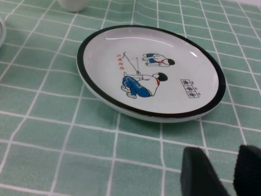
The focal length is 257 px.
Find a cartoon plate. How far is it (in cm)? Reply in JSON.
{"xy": [104, 65], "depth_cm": 34.3}
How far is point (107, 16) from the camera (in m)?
0.448
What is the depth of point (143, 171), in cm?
24.3
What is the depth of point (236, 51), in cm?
43.6
